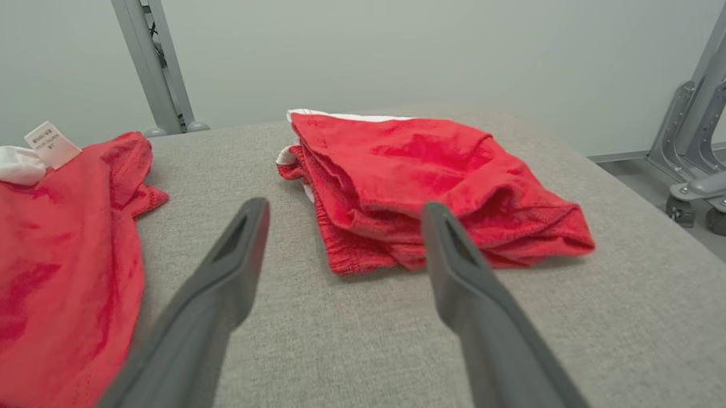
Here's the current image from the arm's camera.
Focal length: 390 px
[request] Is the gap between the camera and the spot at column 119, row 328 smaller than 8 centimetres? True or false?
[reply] False.
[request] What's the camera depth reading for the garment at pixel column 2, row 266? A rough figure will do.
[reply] About 20 centimetres.
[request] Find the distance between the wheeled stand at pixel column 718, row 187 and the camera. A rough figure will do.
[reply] About 74 centimetres.
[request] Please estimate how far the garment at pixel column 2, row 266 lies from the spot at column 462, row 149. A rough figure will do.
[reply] About 28 centimetres.
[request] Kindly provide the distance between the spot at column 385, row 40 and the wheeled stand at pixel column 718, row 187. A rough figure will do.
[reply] About 69 centimetres.
